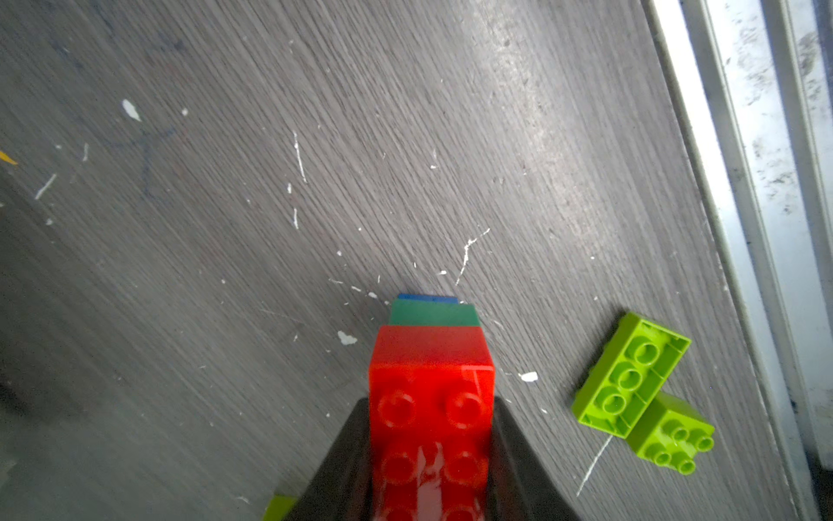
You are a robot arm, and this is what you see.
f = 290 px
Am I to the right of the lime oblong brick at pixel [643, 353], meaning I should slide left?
Nope.
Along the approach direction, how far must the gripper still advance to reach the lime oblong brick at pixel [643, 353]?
56 mm.
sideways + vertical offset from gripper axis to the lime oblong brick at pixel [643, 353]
120 mm right, then 31 mm down.
